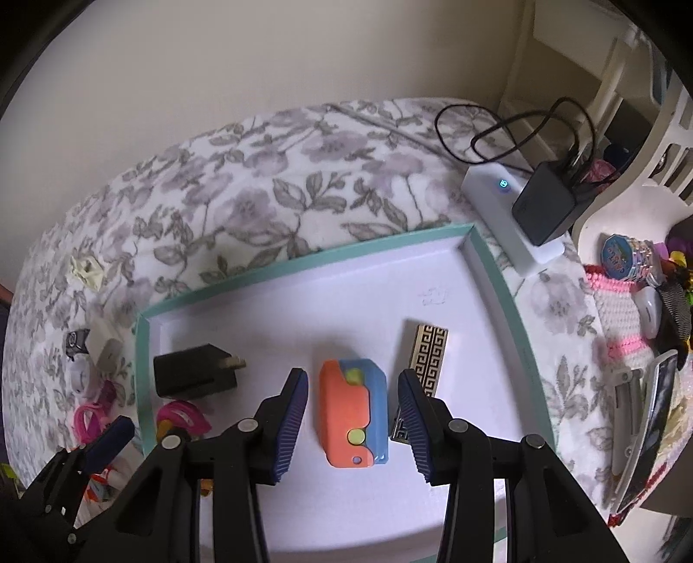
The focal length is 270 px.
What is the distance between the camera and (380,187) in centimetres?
24.1

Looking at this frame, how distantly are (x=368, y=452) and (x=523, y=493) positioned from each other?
0.110m

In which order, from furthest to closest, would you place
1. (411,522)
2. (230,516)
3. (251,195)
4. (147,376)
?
(251,195) > (147,376) > (411,522) > (230,516)

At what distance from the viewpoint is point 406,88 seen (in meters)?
0.329

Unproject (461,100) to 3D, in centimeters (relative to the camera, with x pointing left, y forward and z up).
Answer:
(-18.0, 31.2, 33.4)

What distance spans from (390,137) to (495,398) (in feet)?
0.976

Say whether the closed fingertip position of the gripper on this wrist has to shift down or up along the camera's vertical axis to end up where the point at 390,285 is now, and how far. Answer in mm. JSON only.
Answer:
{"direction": "up", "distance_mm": 51}

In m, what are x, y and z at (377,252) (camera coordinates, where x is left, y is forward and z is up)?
(-0.020, 0.197, 0.039)

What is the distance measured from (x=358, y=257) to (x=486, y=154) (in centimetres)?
23.2

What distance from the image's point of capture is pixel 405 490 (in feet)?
0.492

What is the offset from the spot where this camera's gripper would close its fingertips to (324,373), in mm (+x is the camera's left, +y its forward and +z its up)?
(18, 34, -6)

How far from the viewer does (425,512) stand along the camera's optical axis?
142 mm

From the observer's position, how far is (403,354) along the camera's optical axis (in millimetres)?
185

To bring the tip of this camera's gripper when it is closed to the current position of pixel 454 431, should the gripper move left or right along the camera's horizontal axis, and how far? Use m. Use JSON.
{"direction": "right", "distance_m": 0.031}

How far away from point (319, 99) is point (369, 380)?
41.3 cm

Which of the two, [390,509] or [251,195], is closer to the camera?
[390,509]

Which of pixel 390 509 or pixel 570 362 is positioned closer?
pixel 390 509

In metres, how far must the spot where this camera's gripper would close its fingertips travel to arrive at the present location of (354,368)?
0.034

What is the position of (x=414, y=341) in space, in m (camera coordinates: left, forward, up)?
(-0.043, 0.175, -0.025)

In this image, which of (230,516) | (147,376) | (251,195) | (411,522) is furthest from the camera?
(251,195)

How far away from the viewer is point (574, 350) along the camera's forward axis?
0.175 metres

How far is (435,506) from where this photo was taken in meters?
0.143

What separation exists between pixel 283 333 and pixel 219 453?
135 millimetres

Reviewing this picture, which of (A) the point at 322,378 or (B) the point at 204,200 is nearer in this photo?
(A) the point at 322,378

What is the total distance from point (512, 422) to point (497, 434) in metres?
0.015

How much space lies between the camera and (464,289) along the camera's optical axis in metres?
0.200

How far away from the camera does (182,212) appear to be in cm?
25.3
